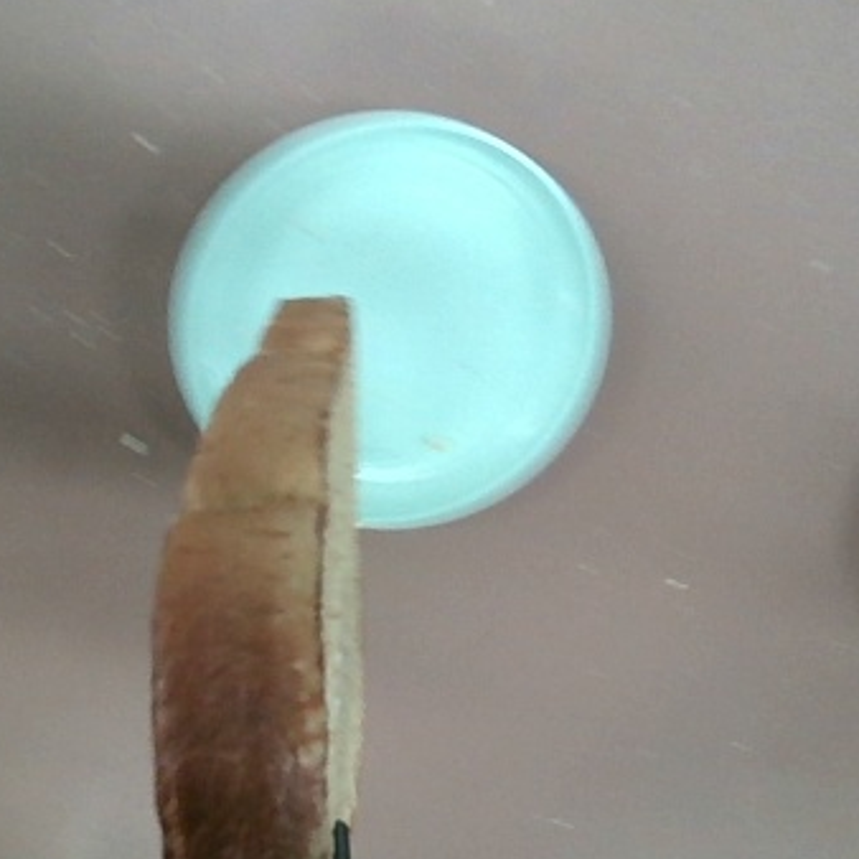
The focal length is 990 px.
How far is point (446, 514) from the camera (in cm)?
52.0
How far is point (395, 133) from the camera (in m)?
0.430
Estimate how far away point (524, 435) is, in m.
0.507
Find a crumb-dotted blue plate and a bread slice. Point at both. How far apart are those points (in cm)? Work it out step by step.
Crumb-dotted blue plate: pixel (468, 265), depth ~ 46.7 cm
Bread slice: pixel (260, 682), depth ~ 10.0 cm
Difference in the image plane ~ 14.9 cm
Depth difference = 46.7 - 10.0 = 36.7 cm
Total distance = sqrt(difference in the image plane**2 + depth difference**2) = sqrt(14.9**2 + 36.7**2) = 39.6 cm
